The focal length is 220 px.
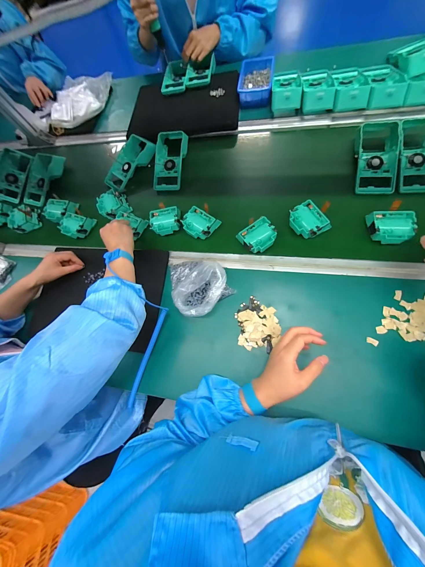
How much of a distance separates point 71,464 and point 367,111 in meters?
1.107

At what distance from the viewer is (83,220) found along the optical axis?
63.7cm

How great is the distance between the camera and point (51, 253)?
554mm

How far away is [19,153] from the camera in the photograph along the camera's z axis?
2.730ft

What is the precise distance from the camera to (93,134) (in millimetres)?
821

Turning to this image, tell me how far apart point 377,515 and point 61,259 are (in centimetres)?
69.4

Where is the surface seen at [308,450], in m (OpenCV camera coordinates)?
(0.115, 0.199, 0.265)

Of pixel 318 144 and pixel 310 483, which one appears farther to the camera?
pixel 318 144

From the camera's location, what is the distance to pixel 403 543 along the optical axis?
158 millimetres

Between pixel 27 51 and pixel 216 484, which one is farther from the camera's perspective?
pixel 27 51

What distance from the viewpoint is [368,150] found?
555 mm

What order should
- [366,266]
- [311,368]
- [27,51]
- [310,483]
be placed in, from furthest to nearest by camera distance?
1. [27,51]
2. [366,266]
3. [311,368]
4. [310,483]

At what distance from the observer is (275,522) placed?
17.9 centimetres

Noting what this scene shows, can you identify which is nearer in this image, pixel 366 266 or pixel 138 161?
pixel 366 266

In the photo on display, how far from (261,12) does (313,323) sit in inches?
39.40

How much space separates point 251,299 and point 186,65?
0.834m

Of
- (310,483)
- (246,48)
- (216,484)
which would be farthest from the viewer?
(246,48)

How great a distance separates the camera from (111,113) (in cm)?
84.2

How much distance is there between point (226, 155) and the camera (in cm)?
67.2

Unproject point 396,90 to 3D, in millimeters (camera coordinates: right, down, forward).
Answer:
(464, -487, 558)

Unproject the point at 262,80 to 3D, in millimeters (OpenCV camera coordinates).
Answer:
(159, -647, 707)

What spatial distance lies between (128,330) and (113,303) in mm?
52

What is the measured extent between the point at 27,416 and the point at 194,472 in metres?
0.222
